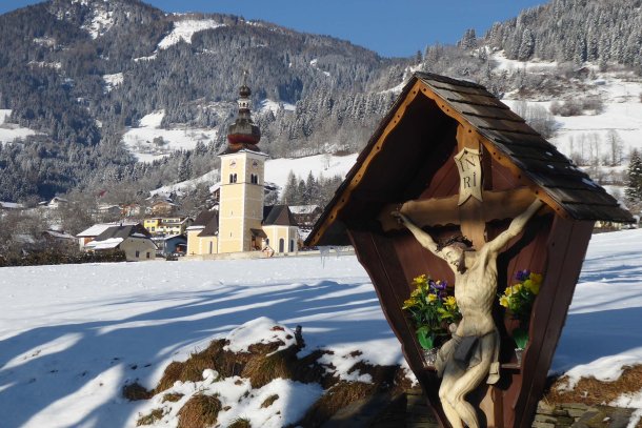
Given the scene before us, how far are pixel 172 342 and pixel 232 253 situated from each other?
6312cm

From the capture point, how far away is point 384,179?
24.8ft

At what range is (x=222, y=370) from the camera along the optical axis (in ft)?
33.6

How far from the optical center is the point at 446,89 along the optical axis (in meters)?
6.83

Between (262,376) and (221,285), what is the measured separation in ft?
50.1

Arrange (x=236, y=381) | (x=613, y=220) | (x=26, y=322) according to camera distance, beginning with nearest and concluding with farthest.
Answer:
(x=613, y=220), (x=236, y=381), (x=26, y=322)

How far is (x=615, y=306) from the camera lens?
13898 mm

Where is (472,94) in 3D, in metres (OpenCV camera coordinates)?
(1.46, -1.16, 7.16)

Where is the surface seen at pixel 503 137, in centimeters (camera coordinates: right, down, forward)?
(160, -67, 646)

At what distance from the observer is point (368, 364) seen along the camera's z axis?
9.48 metres

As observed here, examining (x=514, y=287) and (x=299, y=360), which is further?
(x=299, y=360)

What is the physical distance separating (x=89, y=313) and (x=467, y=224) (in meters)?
12.8

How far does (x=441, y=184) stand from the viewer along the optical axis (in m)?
7.59

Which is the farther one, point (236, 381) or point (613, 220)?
point (236, 381)

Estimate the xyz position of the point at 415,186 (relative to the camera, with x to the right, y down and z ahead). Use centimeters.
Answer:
(99, -29, 775)

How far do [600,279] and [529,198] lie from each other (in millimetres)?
17760

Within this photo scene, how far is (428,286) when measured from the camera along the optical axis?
7309 millimetres

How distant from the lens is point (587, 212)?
5859mm

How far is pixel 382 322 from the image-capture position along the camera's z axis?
40.7 ft

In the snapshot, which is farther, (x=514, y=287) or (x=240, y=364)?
(x=240, y=364)

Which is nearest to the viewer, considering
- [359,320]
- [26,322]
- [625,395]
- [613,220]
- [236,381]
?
[613,220]

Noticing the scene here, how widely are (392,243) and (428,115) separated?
1436mm

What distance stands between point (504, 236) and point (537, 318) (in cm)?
76
